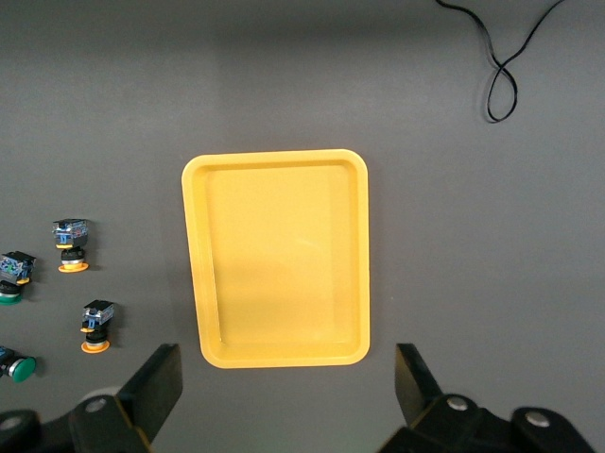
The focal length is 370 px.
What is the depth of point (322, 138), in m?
0.54
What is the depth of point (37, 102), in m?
0.54
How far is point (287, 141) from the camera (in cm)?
53.9
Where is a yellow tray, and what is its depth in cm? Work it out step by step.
Location: (276, 219)
Edge pixels: (274, 152), (280, 365)
Apparent size = sqrt((280 - 274)**2 + (365 - 152)**2) = 213 px
True size ~ 33.1 cm
Depth = focal length * true size / apparent size = 370 * 33.1 / 213 = 57.5 cm
